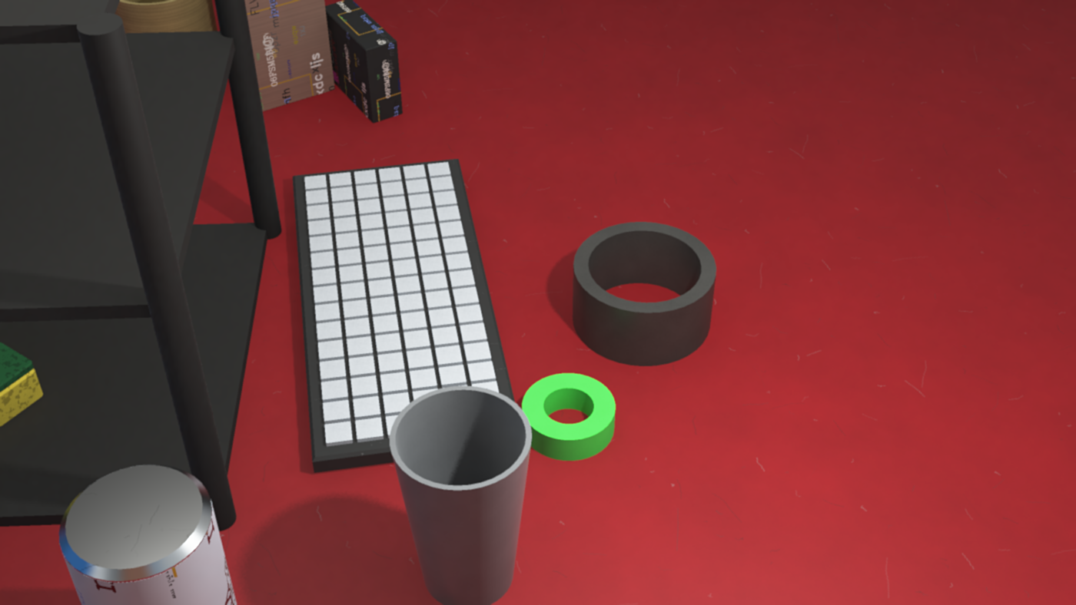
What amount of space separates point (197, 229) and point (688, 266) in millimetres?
364

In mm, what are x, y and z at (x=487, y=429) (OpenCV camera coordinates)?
(-27, 69, 735)

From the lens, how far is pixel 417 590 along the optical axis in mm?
763

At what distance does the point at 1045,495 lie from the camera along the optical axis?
81.5cm

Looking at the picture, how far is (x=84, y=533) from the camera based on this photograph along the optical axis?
2.147 ft

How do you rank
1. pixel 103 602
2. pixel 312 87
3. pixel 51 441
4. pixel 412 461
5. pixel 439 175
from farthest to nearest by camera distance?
pixel 312 87
pixel 439 175
pixel 51 441
pixel 412 461
pixel 103 602

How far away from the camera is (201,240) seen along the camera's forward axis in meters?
0.988

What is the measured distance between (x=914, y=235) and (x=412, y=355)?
39.3 centimetres

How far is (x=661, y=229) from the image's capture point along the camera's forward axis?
3.065ft

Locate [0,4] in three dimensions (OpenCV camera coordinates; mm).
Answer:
(-238, -132, 595)

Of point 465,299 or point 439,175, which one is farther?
point 439,175

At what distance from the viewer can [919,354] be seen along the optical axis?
35.77 inches

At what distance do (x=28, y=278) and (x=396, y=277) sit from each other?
0.294 metres

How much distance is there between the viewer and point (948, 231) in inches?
39.74

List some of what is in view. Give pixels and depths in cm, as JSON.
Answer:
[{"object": "cup", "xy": [463, 517], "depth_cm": 68.6}]

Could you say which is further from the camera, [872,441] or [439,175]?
[439,175]

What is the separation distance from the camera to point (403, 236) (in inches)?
38.50

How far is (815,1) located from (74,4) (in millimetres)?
839
